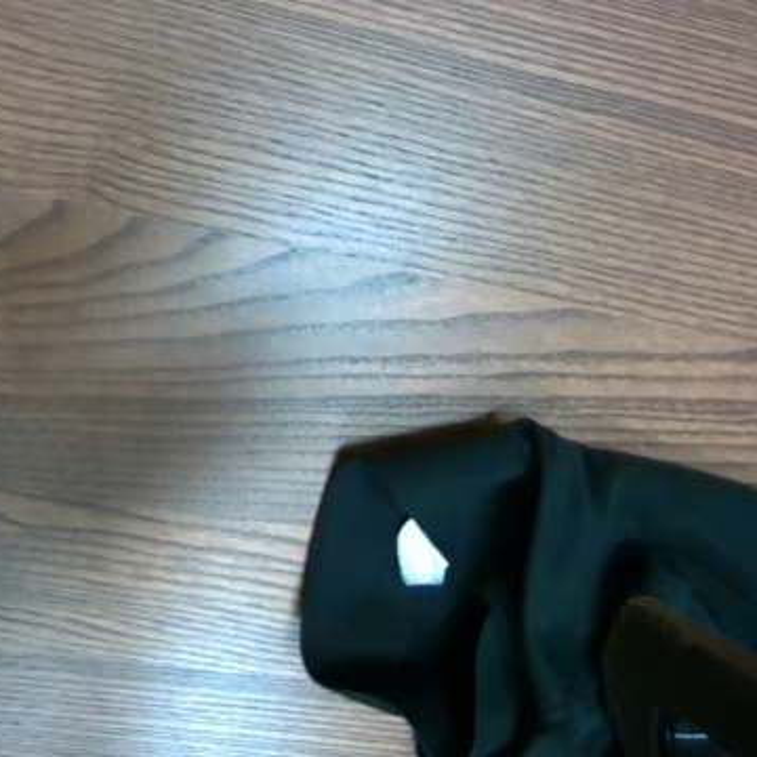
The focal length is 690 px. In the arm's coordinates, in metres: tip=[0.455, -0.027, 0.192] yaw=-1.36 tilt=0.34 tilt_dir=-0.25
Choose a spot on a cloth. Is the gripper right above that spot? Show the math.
Cloth: at (570, 526)
Going straight down, the gripper lands at: (217, 391)
Error right in the picture ~ 0.162 m
Error up in the picture ~ -0.065 m
Picture right, in the arm's axes = (cos(yaw), sin(yaw)) = (cos(-1.36), sin(-1.36)) = (0.209, -0.978)
Picture up, in the arm's axes = (-sin(yaw), cos(yaw)) = (0.978, 0.209)
Move = error right * picture right + error up * picture up = 0.162 * (0.209, -0.978) + (-0.065) * (0.978, 0.209) = (-0.030, -0.172) m
Target = tip + move = (0.455, -0.027) + (-0.030, -0.172) = (0.425, -0.199) m
Length of the move = sqrt((-0.030)**2 + (-0.172)**2) = 0.175 m
Lined up (within 0.02 m)? 0.175 >= 0.02, so no
